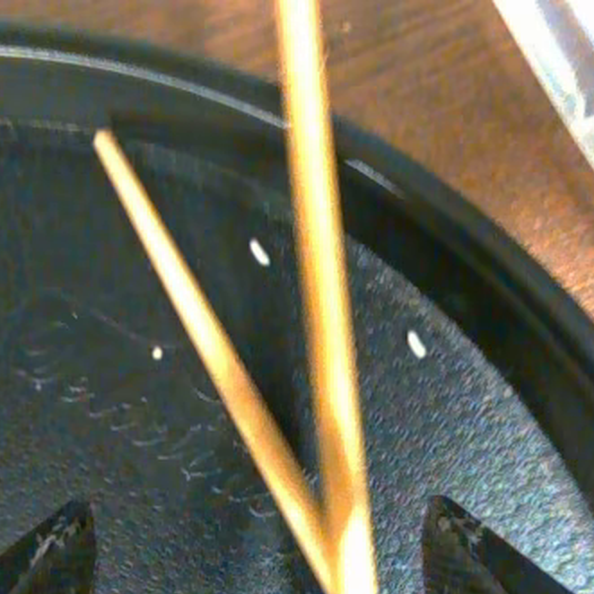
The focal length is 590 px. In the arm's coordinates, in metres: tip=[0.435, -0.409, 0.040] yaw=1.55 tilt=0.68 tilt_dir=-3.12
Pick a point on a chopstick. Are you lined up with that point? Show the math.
Chopstick: pixel (255, 424)
Where the gripper would land if it went straight down: (263, 509)
Offset right in the image ≈ -0.002 m
Offset up in the image ≈ 0.019 m
Image right, in the arm's axes = (cos(yaw), sin(yaw)) = (cos(1.55), sin(1.55)) = (0.021, 1.000)
Image up, in the arm's axes = (-sin(yaw), cos(yaw)) = (-1.000, 0.021)
Move = offset right × image right + offset up × image up = -0.002 × (0.021, 1.000) + 0.019 × (-1.000, 0.021) = (-0.019, -0.002) m
Goal = tip + move = (0.435, -0.409) + (-0.019, -0.002) = (0.416, -0.411) m
Length of the move = √((-0.019)² + (-0.002)²) = 0.019 m
Lined up (within 0.02 m)? 0.019 < 0.02, so yes
